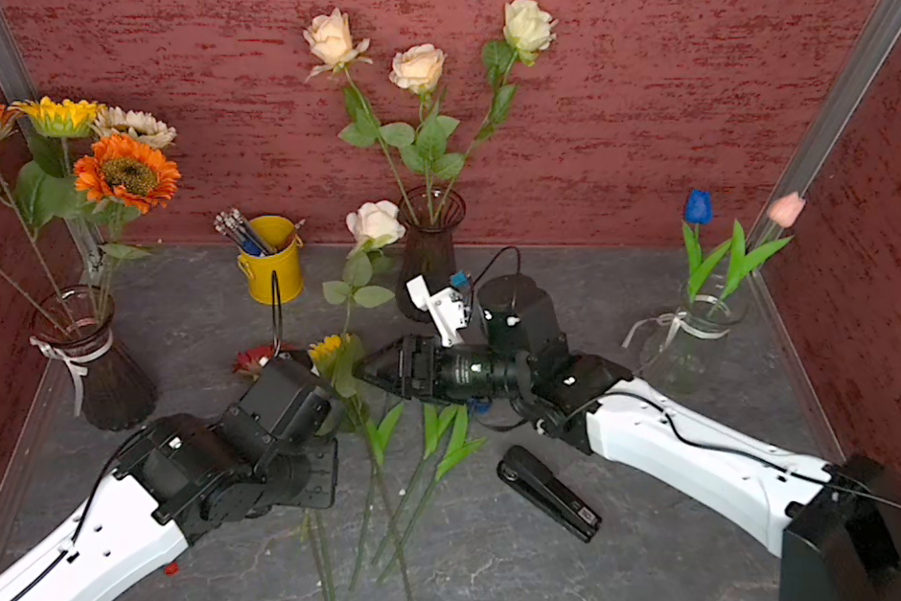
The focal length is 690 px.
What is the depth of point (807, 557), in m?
0.448
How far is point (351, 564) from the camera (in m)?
0.887
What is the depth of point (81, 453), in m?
0.983
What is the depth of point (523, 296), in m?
0.644
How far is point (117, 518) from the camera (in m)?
0.463
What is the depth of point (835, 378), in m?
1.065
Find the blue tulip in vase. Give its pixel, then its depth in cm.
(698, 203), 88.3 cm
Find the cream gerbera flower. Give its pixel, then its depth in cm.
(113, 120), 79.8 cm
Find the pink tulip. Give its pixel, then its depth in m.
(746, 257), 0.920 m
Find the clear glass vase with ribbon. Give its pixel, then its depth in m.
(687, 331), 0.954 m
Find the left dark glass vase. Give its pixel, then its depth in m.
(75, 322), 0.905 m
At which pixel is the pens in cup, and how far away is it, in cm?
(231, 222), 102.4 cm
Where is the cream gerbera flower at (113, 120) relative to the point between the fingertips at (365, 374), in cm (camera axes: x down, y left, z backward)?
-29.1, 29.1, -1.6
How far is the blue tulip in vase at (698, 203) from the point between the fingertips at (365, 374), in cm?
47.8
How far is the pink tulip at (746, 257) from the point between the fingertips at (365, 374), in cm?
53.7
